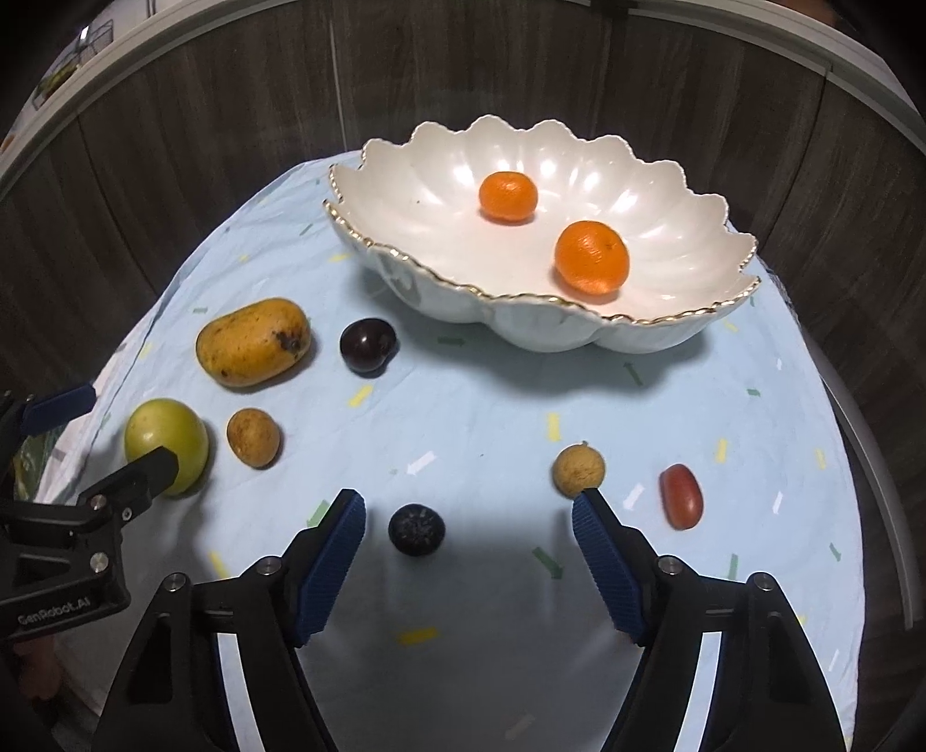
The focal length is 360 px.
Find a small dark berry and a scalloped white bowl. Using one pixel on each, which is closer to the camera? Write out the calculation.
Small dark berry: at (415, 528), depth ≈ 12.6 cm
Scalloped white bowl: at (417, 191), depth ≈ 25.6 cm
Compare the depths: 12.6 < 25.6
Closer to the camera: small dark berry
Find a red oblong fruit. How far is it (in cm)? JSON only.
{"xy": [682, 495], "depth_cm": 13.2}
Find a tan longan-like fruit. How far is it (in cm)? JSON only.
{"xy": [579, 470], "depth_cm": 13.3}
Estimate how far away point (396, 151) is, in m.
0.234
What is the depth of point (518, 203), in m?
0.232
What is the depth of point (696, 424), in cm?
16.3
